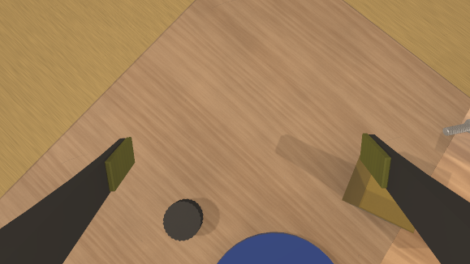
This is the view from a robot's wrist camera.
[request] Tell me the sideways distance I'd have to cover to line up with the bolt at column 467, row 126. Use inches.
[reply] 6.1 inches to the right
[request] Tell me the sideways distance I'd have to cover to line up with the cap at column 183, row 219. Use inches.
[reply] 1.6 inches to the left
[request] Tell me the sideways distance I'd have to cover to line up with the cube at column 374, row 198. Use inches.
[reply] 3.0 inches to the right
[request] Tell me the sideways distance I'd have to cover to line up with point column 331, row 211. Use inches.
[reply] 2.4 inches to the right
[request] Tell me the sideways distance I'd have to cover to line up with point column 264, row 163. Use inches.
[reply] 0.5 inches to the right
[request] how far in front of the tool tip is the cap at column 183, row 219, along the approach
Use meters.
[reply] 0.046 meters
